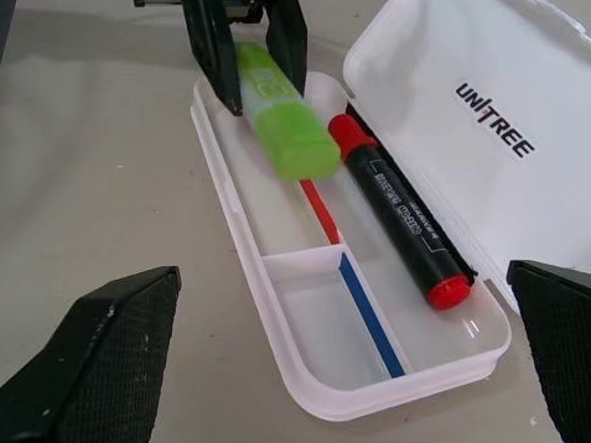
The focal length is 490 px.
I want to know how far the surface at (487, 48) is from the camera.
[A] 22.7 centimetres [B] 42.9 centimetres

[A] 22.7 centimetres

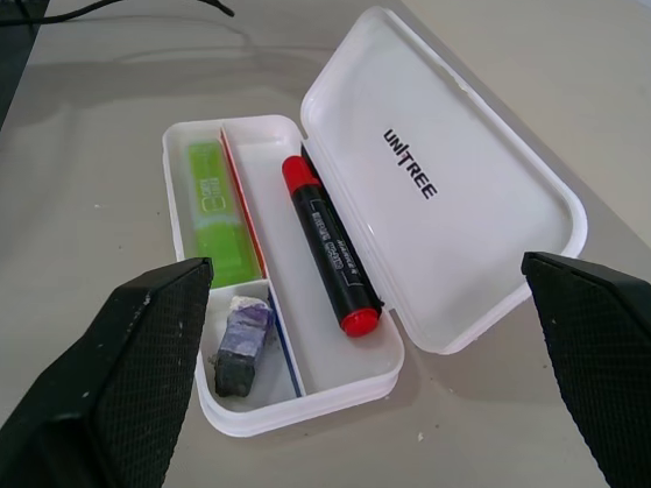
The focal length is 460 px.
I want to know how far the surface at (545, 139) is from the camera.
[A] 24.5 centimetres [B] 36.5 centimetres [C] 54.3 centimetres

[B] 36.5 centimetres

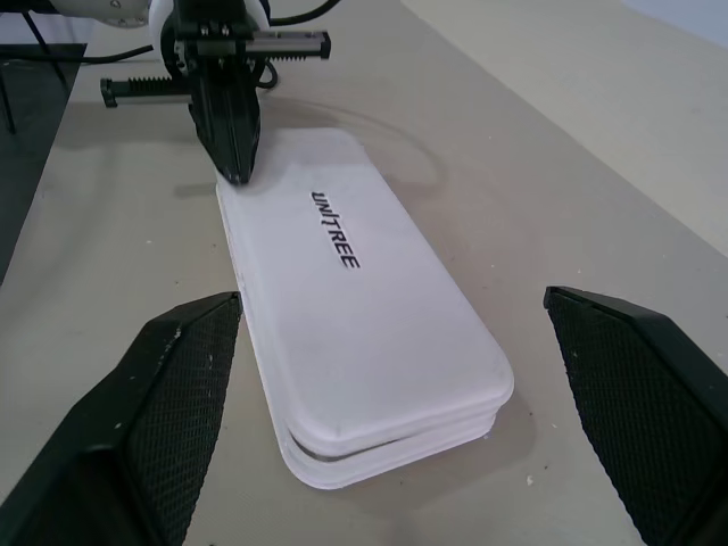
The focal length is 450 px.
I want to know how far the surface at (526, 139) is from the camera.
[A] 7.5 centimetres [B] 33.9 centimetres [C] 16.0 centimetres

[B] 33.9 centimetres

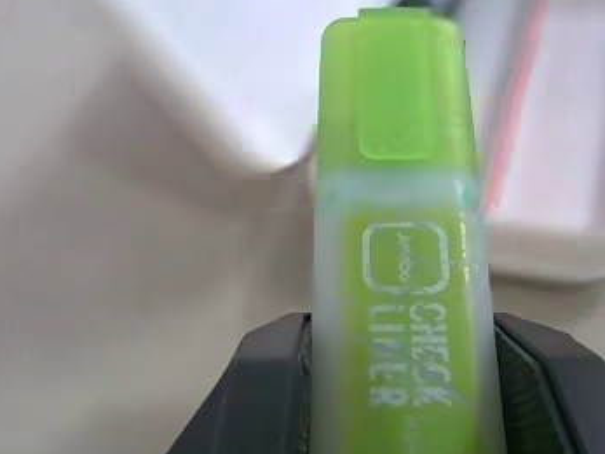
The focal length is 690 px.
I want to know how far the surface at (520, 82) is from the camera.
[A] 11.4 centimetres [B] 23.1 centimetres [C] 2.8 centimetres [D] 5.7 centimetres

[B] 23.1 centimetres

